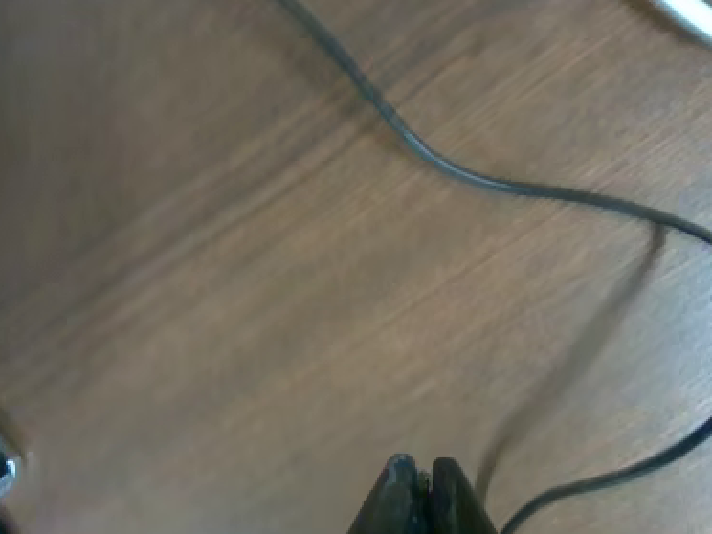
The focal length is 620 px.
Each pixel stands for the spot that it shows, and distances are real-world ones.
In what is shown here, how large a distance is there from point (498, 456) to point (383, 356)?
66 millimetres

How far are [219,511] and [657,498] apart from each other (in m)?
0.196

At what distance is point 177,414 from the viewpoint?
296mm

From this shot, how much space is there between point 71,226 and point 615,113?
0.245m

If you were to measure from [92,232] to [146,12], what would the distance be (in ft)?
0.332

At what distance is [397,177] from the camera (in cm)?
26.5

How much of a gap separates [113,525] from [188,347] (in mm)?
95

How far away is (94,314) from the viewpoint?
0.985 ft

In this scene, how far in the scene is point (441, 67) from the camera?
0.846 feet

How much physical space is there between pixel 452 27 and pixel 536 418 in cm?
17.0

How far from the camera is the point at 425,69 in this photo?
259mm

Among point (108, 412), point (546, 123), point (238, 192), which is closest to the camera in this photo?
point (546, 123)

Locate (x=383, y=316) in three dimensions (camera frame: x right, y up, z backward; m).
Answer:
(0.013, -0.022, -0.272)

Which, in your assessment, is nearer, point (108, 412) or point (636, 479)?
point (636, 479)

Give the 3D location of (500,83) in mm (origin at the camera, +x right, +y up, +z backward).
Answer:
(61, 77, -253)

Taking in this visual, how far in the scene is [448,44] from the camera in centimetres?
25.6

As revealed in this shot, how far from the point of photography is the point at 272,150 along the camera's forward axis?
0.905 ft

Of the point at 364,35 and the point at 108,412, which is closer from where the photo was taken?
the point at 364,35

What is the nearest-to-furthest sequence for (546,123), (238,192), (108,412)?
(546,123), (238,192), (108,412)

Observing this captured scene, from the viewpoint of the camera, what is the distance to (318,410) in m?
0.282

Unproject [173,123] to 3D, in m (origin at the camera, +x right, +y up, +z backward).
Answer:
(-0.080, 0.064, -0.285)

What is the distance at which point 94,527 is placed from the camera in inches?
12.18

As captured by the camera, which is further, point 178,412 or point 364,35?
point 178,412
